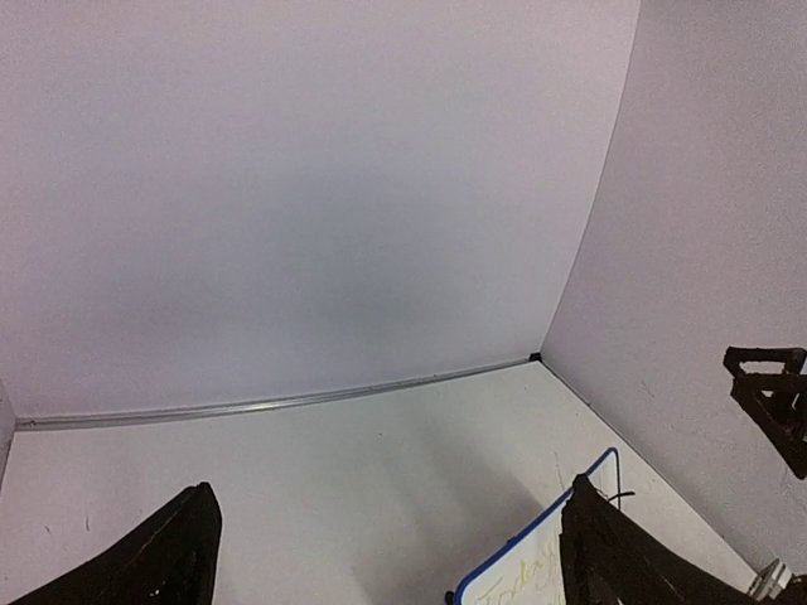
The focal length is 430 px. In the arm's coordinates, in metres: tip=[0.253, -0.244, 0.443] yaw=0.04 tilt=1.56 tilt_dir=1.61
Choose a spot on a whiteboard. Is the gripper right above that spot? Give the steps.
Whiteboard: at (522, 574)
Spot straight below the gripper: below the picture
Error right in the picture: about 0.189 m
Error up in the picture: about 0.132 m
Picture right, in the arm's axes = (cos(yaw), sin(yaw)) = (cos(0.04), sin(0.04)) = (0.999, 0.040)
Picture up, in the arm's axes = (-sin(yaw), cos(yaw)) = (-0.040, 0.999)
Move = error right * picture right + error up * picture up = 0.189 * (0.999, 0.040) + 0.132 * (-0.040, 0.999) = (0.184, 0.139) m
Goal = tip + move = (0.253, -0.244) + (0.184, 0.139) = (0.437, -0.105) m
Distance to move = sqrt(0.184^2 + 0.139^2) = 0.231 m
Lined up (within 0.02 m)? 0.231 >= 0.02, so no
